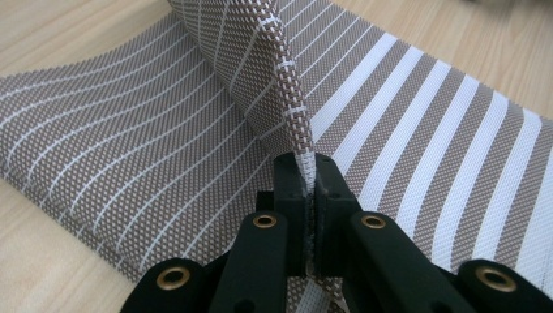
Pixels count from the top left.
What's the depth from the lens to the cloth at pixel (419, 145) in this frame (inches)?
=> 7.1
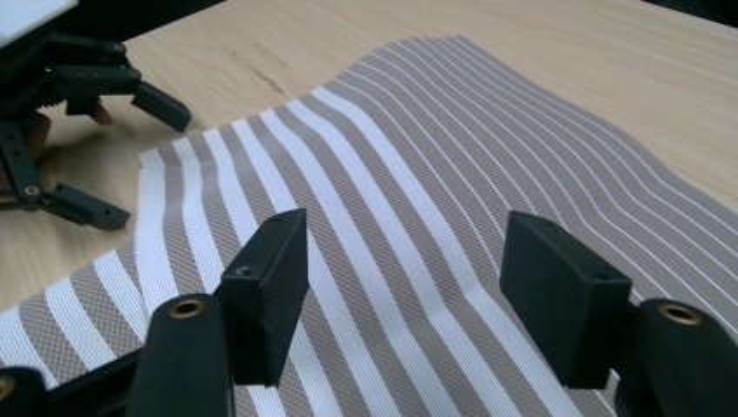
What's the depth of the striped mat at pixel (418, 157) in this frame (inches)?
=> 9.6
